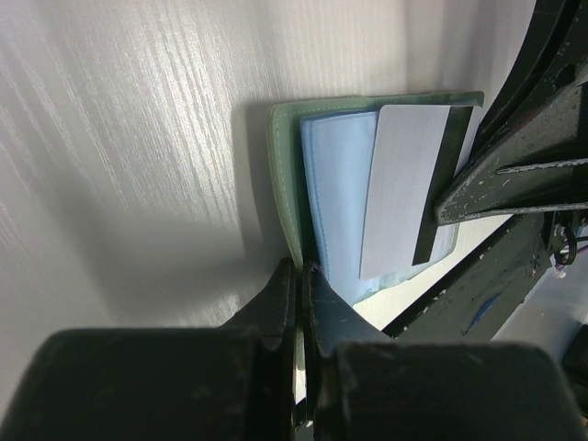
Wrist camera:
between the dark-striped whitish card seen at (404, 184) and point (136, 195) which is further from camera It would be the dark-striped whitish card seen at (404, 184).
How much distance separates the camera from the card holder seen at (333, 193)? The depth is 14 cm.
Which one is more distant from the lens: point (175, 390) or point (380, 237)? Point (380, 237) is the farther one.
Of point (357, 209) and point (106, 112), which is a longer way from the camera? Farther: point (357, 209)
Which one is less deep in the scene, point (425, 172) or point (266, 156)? Point (266, 156) is the nearer one.
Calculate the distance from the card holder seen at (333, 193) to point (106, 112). Roughly 8 cm.
